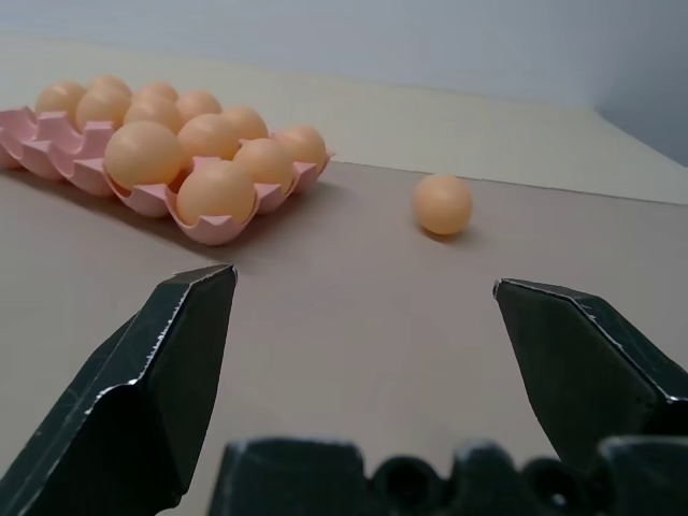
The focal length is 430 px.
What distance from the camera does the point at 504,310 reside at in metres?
0.099

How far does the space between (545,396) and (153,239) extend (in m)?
0.229

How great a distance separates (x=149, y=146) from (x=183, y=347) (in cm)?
20.8

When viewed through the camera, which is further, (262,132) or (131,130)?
(262,132)

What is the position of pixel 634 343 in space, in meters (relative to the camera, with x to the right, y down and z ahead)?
(0.046, 0.013, 0.065)

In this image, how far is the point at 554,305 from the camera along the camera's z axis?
79mm

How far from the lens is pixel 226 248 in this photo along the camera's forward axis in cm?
24.9

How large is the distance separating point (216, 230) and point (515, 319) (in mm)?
169

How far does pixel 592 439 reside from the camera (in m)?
0.069

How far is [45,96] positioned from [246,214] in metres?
0.215

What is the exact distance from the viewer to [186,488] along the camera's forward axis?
6.7 cm

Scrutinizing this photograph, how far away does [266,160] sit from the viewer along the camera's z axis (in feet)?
0.844

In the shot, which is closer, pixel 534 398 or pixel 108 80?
pixel 534 398

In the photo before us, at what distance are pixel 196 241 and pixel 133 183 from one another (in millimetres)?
47

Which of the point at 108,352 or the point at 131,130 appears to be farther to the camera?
the point at 131,130

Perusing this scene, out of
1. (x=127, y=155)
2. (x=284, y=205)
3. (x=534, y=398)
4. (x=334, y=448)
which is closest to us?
(x=334, y=448)

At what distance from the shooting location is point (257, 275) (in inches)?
9.00

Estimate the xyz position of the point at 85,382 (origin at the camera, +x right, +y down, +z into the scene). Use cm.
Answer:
(-3.4, 1.7, 5.7)

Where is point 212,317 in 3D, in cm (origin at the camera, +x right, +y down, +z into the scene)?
(-2.4, 1.2, 8.3)

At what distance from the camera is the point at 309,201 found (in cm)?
31.1

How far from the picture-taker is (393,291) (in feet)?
0.746

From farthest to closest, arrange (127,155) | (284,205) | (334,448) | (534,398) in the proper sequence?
(284,205), (127,155), (534,398), (334,448)

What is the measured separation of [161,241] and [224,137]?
83 millimetres
